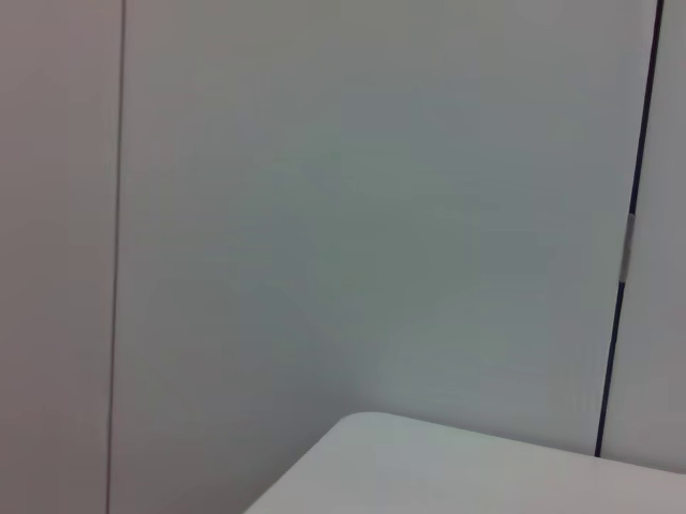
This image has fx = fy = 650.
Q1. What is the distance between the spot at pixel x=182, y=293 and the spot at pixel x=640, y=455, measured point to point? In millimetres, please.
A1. 369

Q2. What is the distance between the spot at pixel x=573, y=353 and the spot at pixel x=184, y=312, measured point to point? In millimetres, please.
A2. 312

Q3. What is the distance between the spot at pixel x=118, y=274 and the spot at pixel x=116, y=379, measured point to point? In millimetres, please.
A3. 96

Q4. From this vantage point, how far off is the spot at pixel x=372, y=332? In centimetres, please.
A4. 50.2

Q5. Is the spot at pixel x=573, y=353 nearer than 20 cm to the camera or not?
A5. no

